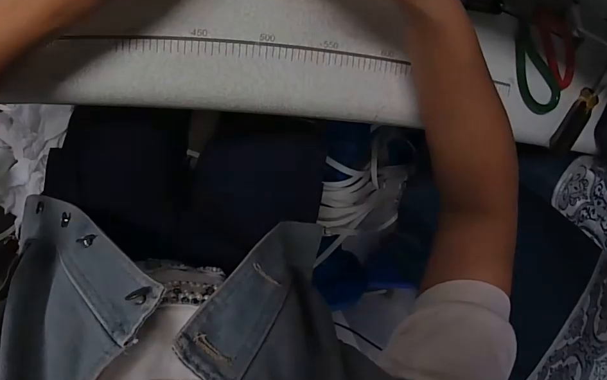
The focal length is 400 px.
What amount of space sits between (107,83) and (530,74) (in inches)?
15.25

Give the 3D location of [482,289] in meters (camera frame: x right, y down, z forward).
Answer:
(0.134, 0.072, 0.262)

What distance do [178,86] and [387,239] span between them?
914 mm

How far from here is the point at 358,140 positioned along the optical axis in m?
0.804

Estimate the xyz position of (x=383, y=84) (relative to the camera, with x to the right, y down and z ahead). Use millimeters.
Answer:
(68, -85, 313)

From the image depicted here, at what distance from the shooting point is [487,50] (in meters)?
0.325

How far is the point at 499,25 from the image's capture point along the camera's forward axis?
1.039ft

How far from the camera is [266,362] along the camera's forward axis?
23.3 cm

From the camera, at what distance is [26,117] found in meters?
0.788

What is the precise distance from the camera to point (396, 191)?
3.582ft

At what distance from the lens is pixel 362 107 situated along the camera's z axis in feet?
1.041

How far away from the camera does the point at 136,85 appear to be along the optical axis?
0.261 m

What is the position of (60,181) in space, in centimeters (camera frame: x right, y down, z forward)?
(-27.6, -0.8, 39.1)

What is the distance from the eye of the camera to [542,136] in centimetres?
38.0

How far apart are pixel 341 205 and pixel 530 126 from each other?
56.6 centimetres
